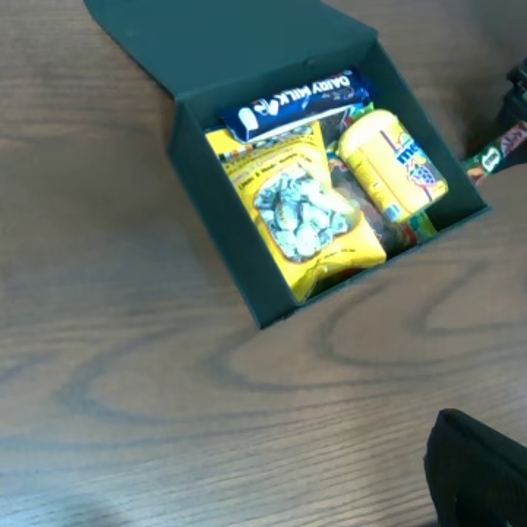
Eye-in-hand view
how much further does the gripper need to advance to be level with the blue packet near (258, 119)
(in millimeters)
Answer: Around 344 mm to go.
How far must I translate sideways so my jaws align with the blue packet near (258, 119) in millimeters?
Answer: Probably 45 mm right.
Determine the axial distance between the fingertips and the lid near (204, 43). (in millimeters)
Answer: That'd be 444 mm.
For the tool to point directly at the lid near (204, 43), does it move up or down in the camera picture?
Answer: It has to go up to point at the lid near (204, 43).
